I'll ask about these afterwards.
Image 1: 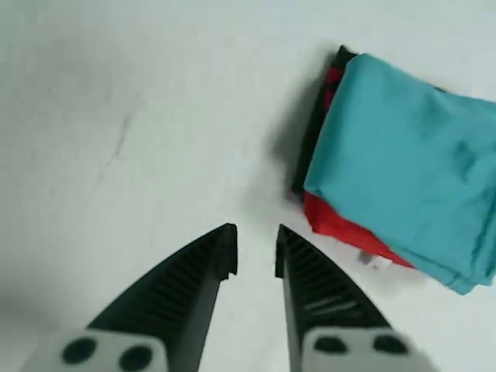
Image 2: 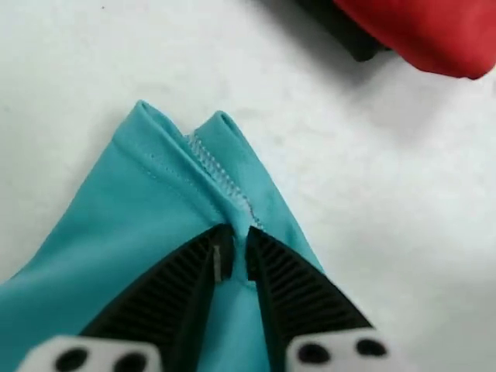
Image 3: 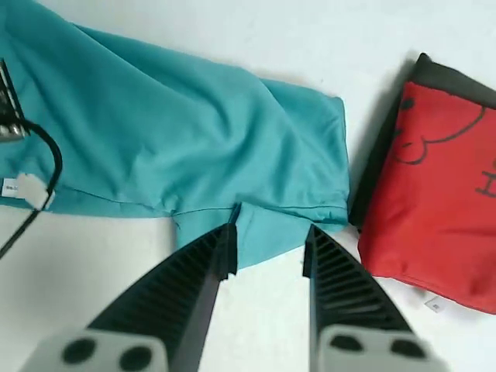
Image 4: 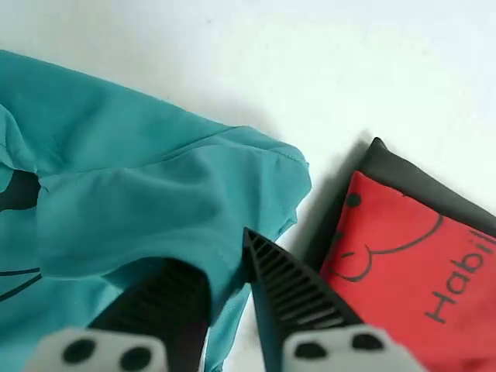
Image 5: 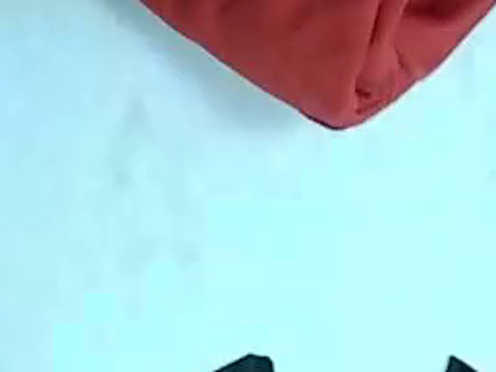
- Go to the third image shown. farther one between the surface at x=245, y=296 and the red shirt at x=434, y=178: The surface at x=245, y=296
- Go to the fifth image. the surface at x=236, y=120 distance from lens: 230 mm
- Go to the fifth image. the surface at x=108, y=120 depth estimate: 228 mm
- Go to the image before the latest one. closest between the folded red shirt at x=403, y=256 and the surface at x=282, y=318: The surface at x=282, y=318
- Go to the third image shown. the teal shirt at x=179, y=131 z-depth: 248 mm
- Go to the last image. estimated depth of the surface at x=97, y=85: 227 mm
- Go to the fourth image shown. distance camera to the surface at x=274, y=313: 89 mm
